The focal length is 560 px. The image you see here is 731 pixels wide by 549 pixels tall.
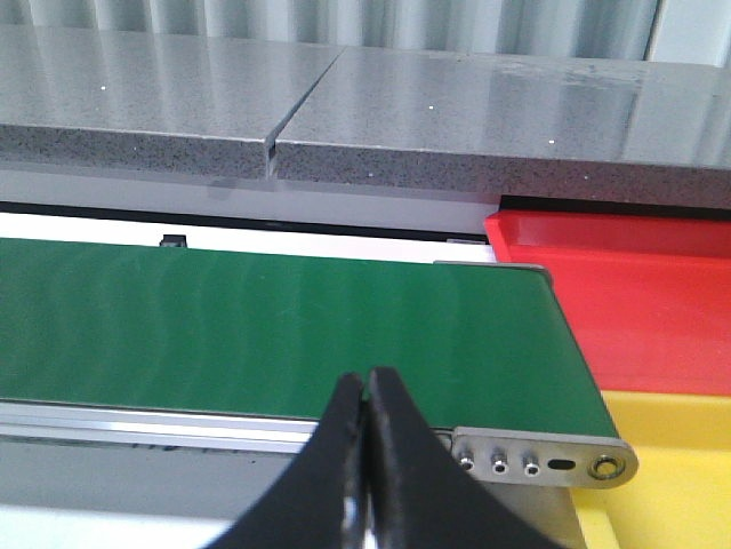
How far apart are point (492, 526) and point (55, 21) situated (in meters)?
1.302

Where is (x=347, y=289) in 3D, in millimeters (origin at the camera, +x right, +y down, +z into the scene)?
(-9, 18, 347)

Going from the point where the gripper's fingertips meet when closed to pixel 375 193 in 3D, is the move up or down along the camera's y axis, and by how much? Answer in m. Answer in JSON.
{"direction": "up", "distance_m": 0.097}

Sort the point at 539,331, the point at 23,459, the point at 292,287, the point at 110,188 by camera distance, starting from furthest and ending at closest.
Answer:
the point at 110,188
the point at 292,287
the point at 539,331
the point at 23,459

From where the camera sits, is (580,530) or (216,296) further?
(216,296)

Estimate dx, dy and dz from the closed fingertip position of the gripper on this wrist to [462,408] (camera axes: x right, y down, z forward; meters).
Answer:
(0.043, 0.036, 0.145)

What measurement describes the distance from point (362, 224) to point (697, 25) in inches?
31.34

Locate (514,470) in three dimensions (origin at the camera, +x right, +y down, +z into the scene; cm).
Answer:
(6.7, 9.2, 24.8)

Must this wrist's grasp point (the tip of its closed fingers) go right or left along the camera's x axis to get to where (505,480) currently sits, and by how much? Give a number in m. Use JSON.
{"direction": "right", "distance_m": 0.060}

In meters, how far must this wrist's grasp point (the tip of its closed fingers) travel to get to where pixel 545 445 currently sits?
0.158

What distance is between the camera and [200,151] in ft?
1.713

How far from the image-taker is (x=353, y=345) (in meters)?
0.299

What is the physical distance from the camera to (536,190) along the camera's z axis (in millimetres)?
517

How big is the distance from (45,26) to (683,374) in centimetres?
116.1

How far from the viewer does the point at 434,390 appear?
0.272 metres

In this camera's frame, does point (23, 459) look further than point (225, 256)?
No

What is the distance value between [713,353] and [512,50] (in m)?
0.791

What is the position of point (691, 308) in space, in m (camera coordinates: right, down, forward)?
(0.273, 0.039, 0.470)

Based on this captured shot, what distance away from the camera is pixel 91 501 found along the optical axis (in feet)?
0.931

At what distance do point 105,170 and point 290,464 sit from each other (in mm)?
542

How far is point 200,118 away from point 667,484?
49.3 centimetres

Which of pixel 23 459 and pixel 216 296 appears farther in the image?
pixel 216 296

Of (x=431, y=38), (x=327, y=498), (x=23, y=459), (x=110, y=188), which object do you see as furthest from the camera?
(x=431, y=38)

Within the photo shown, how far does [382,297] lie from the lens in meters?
0.339

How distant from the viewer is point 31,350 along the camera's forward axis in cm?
28.5

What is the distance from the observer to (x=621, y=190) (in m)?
0.511

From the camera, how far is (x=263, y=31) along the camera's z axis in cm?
107.6
